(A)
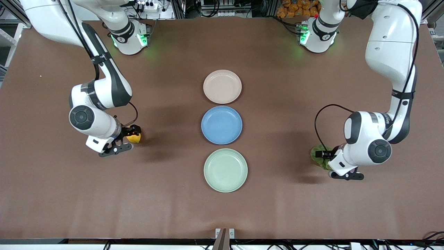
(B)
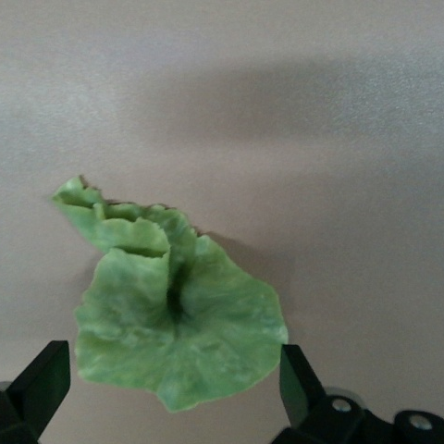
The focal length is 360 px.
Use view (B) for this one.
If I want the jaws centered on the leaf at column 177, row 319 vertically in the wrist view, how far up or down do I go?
0.4 inches up.
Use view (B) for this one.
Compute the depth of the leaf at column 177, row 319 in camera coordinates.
7.4 inches.
